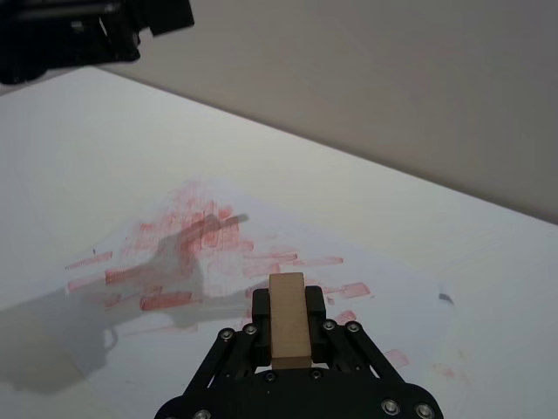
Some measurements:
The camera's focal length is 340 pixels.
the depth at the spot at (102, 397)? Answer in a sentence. The spot at (102, 397) sits about 0.218 m away.
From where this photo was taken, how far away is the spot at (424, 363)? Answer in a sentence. Its depth is about 0.225 m.
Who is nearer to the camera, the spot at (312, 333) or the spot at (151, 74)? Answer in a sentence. The spot at (312, 333) is nearer the lens.
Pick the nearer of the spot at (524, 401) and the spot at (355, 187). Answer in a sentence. The spot at (524, 401) is closer.
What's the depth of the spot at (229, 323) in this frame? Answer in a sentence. I'd estimate 0.251 m.
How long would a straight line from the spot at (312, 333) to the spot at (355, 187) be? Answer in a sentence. It's about 0.231 m.
